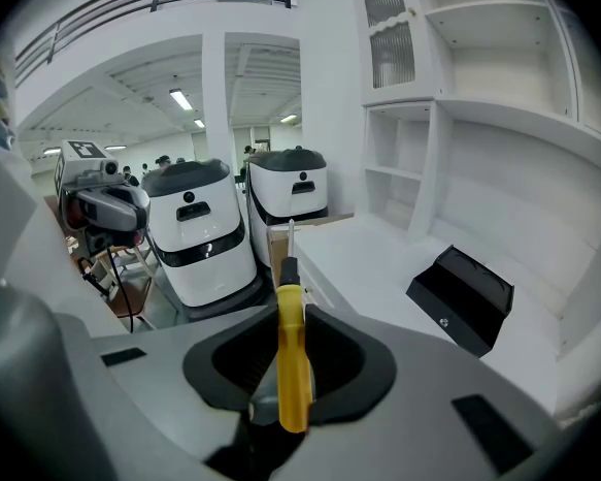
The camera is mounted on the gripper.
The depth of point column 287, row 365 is 4.0 inches.
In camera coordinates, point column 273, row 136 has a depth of 148.5 inches.
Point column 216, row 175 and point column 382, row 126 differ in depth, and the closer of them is point column 382, row 126.
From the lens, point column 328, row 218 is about 34.4 inches away.
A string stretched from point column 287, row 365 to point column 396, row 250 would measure 21.0 inches.
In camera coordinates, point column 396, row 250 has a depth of 19.8 inches.
